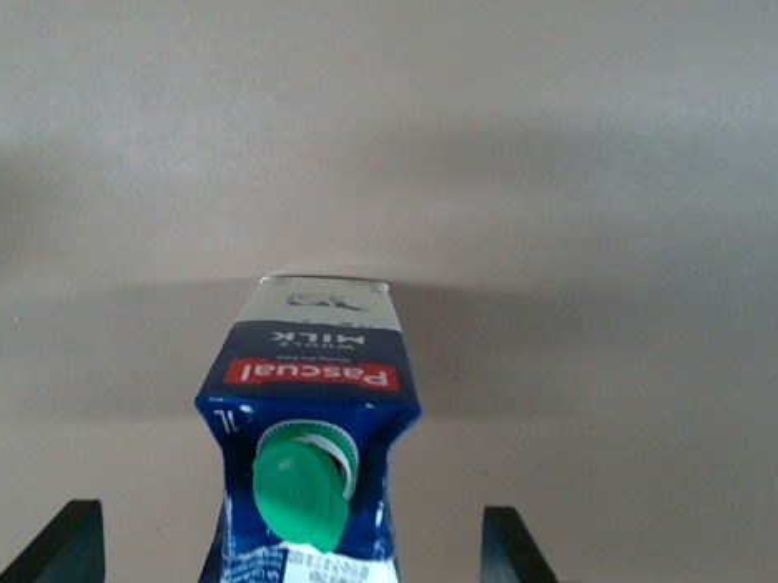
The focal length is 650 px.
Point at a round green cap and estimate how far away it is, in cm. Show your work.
Location: (298, 482)
Endpoints: (286, 540), (313, 446)
Span in pixels = √((313 − 286)² + (540 − 446)²) = 98 px
Real span ≈ 3.0 cm
Depth = focal length × real span / span in pixels = 650 × 3.0 / 98 = 19.9 cm
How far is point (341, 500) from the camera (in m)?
0.183
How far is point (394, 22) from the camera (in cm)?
34.8
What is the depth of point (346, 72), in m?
0.354
